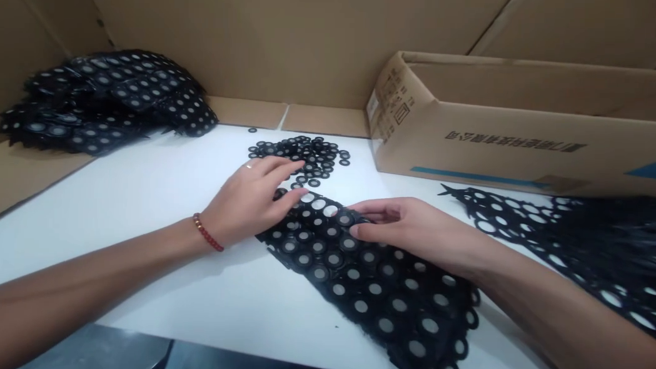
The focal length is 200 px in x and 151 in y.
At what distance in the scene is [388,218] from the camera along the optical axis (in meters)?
0.242

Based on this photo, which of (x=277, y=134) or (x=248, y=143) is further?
(x=277, y=134)

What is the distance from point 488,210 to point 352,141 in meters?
0.246

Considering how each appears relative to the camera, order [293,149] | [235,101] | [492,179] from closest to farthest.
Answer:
[293,149] → [492,179] → [235,101]

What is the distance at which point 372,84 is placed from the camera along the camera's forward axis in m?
0.511

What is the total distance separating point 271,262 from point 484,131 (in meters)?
0.310

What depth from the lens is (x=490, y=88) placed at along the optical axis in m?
0.466

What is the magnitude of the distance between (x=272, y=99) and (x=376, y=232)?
48.8cm

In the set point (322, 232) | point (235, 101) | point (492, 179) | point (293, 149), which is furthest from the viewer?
point (235, 101)

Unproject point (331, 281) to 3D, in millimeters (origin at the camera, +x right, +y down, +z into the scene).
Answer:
(1, 122, 204)

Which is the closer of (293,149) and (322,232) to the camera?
(322,232)

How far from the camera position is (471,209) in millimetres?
334

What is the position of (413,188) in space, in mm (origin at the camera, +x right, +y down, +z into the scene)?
(126, 7, 346)

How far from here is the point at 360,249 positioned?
216 mm

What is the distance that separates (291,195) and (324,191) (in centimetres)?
9.1

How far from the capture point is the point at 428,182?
36.3 centimetres

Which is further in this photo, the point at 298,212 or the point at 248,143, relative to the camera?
the point at 248,143

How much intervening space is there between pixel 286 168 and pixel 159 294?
19.8 cm

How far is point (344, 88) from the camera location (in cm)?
50.3

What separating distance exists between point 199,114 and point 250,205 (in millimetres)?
294

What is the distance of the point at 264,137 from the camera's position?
1.217 feet

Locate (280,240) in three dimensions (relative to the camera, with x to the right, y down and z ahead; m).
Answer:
(-0.056, 0.086, 0.229)

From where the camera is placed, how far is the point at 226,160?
0.990 ft
